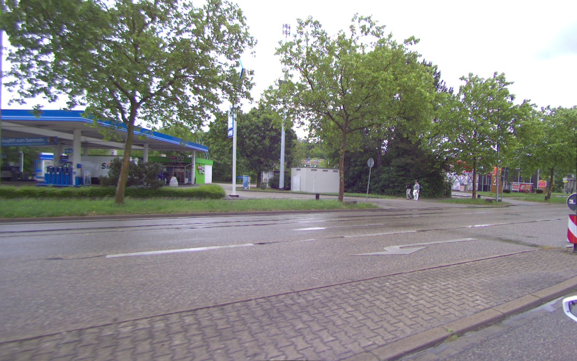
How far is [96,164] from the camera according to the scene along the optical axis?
2522 centimetres

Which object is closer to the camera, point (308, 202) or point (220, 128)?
point (308, 202)

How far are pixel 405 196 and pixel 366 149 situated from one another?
1089cm

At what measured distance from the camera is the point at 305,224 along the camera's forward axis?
10784mm

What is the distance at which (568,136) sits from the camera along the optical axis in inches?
1216

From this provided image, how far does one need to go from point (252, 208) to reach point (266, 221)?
367cm

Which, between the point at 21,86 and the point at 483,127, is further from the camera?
the point at 483,127

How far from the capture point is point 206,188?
64.5 ft

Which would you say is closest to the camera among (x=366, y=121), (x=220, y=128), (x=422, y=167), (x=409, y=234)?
(x=409, y=234)

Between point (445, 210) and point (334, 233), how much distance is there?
12.1 meters

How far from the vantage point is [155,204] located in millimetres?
13927

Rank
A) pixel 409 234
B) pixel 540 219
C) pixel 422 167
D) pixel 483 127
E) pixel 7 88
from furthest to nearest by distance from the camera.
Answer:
pixel 422 167 > pixel 483 127 > pixel 540 219 > pixel 7 88 > pixel 409 234

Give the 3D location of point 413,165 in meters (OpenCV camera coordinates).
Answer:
(12.96, -1.71, 31.31)

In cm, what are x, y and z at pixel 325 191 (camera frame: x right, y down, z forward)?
(339, 84, 2922)

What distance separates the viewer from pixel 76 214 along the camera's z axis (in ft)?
37.1

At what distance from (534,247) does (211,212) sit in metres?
11.5

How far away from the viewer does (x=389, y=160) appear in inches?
1264

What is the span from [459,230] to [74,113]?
23.0m

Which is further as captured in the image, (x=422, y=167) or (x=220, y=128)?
(x=220, y=128)

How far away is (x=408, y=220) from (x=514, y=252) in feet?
20.7

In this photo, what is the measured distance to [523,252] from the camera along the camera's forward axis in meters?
6.44

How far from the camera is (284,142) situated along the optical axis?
1321 inches

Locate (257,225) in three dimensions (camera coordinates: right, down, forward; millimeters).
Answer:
(-1151, 1414, 10159)
